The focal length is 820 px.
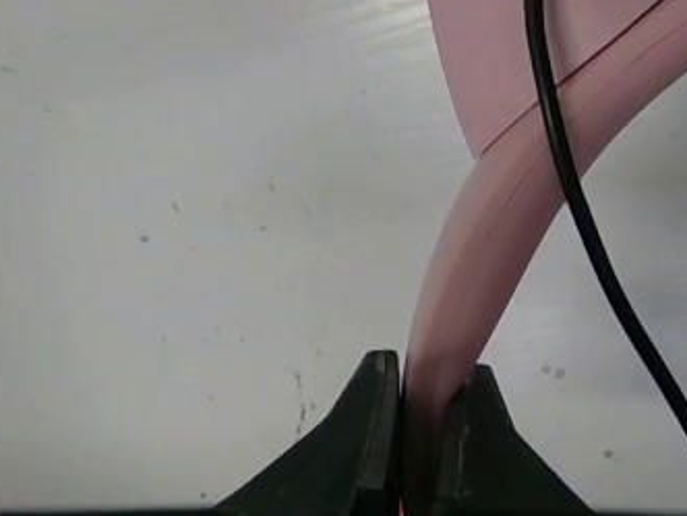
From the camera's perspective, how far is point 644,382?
288mm

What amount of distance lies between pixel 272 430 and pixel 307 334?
6.0 centimetres

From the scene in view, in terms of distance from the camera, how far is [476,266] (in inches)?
4.56

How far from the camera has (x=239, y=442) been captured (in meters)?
0.400

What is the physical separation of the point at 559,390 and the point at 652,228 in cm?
7.7

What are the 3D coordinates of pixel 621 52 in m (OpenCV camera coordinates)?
(0.037, -0.028, 0.106)

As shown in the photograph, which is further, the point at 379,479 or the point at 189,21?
the point at 189,21

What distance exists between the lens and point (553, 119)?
4.28 inches

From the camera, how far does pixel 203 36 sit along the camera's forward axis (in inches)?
12.73

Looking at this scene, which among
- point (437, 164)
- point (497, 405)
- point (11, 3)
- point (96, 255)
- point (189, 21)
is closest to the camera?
point (497, 405)

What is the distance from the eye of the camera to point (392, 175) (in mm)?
306

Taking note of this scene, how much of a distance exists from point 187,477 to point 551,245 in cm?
23.9

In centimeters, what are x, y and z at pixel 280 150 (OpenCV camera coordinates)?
(-2.4, -4.2, 32.6)

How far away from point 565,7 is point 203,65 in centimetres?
23.7

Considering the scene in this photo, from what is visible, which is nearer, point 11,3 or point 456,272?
point 456,272

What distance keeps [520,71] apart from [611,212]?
0.170 m

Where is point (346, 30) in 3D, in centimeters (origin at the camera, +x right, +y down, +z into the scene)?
(0.2, -8.1, 29.4)

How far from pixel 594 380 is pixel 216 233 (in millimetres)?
169

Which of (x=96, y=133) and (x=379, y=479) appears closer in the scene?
(x=379, y=479)

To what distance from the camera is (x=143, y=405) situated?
0.422m

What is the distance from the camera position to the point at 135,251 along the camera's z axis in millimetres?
383

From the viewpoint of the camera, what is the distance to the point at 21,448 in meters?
0.483

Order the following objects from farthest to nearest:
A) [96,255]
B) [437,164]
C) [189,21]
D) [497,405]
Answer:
[96,255] > [189,21] > [437,164] > [497,405]
